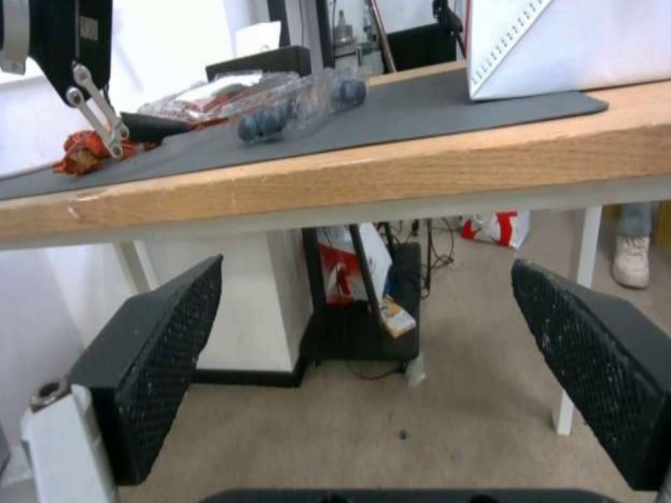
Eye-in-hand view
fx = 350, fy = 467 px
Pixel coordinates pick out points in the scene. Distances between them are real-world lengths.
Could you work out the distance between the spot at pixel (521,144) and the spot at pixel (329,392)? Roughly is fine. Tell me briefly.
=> ~1.1 m
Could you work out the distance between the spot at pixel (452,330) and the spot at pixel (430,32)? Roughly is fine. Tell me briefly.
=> ~1.9 m
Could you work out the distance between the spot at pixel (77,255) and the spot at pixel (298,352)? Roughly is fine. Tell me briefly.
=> ~0.9 m
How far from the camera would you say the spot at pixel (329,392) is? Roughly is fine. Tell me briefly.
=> I'd say 1.2 m.
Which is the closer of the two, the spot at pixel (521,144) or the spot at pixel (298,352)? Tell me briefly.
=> That's the spot at pixel (521,144).
